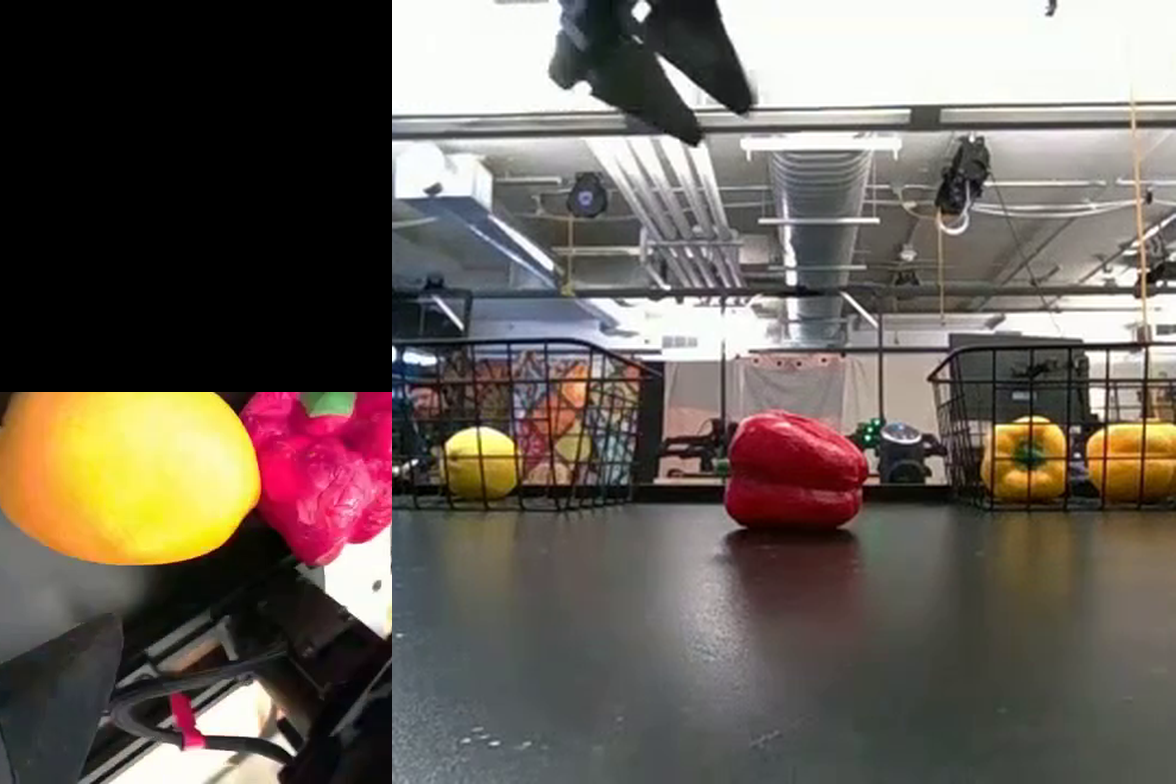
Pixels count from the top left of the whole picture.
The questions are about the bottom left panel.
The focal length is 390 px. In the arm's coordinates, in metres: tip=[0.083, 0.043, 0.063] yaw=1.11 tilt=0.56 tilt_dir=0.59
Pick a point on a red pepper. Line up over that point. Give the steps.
Red pepper: at (340, 444)
Spot straight below the gripper: (165, 511)
Error right in the picture ≈ 0.056 m
Error up in the picture ≈ 0.034 m
Picture right, in the arm's axes = (cos(yaw), sin(yaw)) = (cos(1.11), sin(1.11)) = (0.445, 0.896)
Picture up, in the arm's axes = (-sin(yaw), cos(yaw)) = (-0.896, 0.445)
Move = error right × picture right + error up × picture up = 0.056 × (0.445, 0.896) + 0.034 × (-0.896, 0.445) = (-0.006, 0.065) m
New position = tip + move = (0.083, 0.043) + (-0.006, 0.065) = (0.077, 0.108) m
Length of the move = √((-0.006)² + 0.065²) = 0.065 m
Lined up before the move (within 0.02 m)? 0.065 ≥ 0.02, so no
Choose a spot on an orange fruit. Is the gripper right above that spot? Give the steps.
Orange fruit: at (122, 461)
Spot straight below the gripper: (165, 511)
Error right in the picture ≈ -0.024 m
Error up in the picture ≈ 0.043 m
Picture right, in the arm's axes = (cos(yaw), sin(yaw)) = (cos(1.11), sin(1.11)) = (0.445, 0.896)
Picture up, in the arm's axes = (-sin(yaw), cos(yaw)) = (-0.896, 0.445)
Move = error right × picture right + error up × picture up = -0.024 × (0.445, 0.896) + 0.043 × (-0.896, 0.445) = (-0.049, -0.002) m
New position = tip + move = (0.083, 0.043) + (-0.049, -0.002) = (0.034, 0.041) m
Length of the move = √((-0.049)² + (-0.002)²) = 0.049 m
Lined up (within 0.02 m)? 0.049 ≥ 0.02, so no
